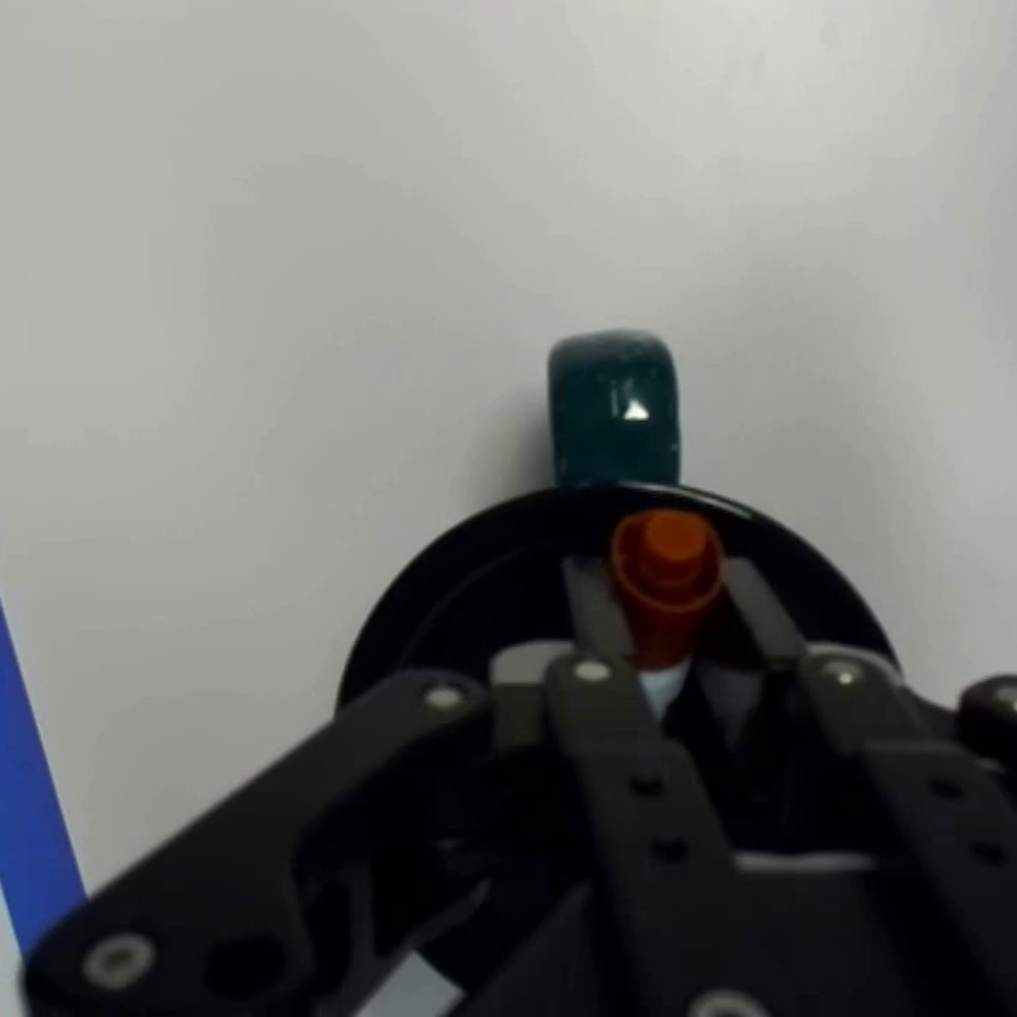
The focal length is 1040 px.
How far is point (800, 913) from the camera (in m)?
0.090
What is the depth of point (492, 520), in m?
0.179
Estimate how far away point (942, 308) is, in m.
0.263
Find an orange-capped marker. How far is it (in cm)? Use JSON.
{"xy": [661, 545], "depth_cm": 15.5}
